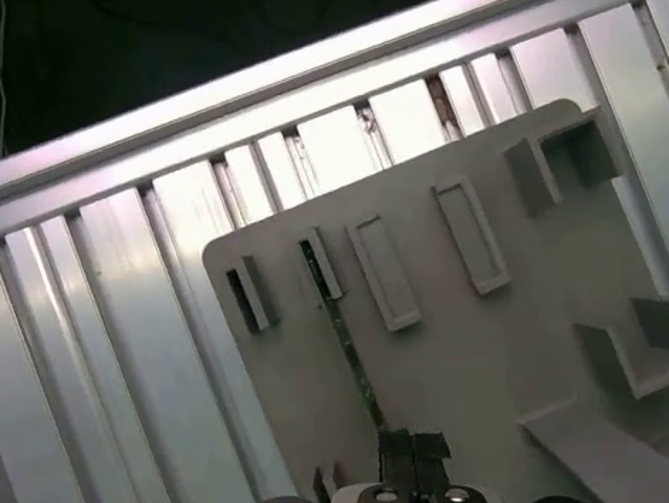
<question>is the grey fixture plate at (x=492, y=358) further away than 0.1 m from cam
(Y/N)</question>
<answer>Y</answer>
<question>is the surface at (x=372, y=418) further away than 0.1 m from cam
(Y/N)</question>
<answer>Y</answer>
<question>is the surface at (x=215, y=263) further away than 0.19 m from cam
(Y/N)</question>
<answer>Y</answer>
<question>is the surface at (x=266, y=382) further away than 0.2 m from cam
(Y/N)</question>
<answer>Y</answer>
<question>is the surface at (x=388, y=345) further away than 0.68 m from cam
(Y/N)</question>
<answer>N</answer>
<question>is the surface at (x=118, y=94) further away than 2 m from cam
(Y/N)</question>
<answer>N</answer>
